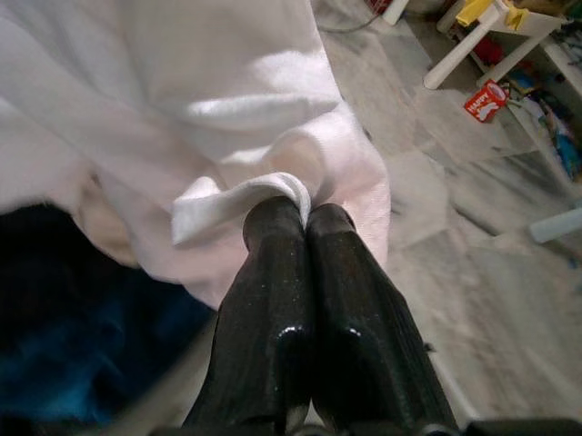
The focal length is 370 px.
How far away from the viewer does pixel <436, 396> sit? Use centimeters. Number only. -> 6
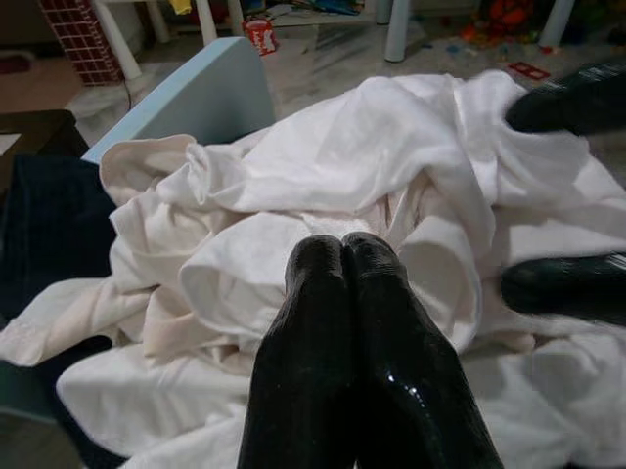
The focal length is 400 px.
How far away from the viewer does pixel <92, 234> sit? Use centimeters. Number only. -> 22
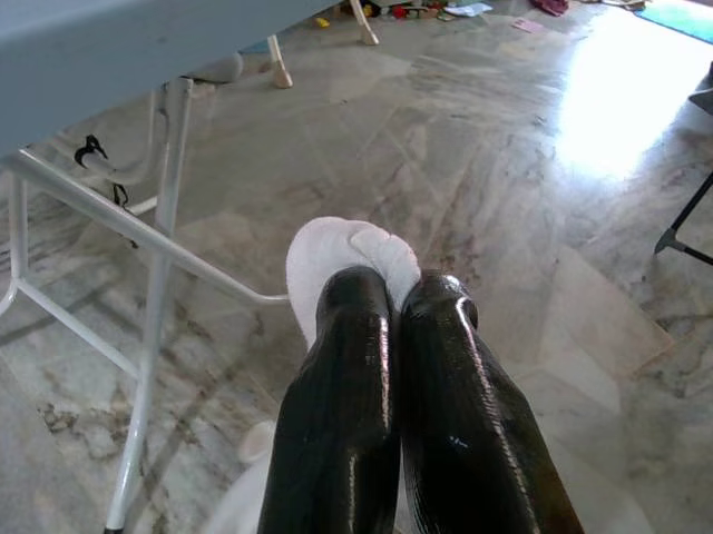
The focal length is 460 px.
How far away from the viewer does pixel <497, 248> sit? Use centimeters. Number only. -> 112
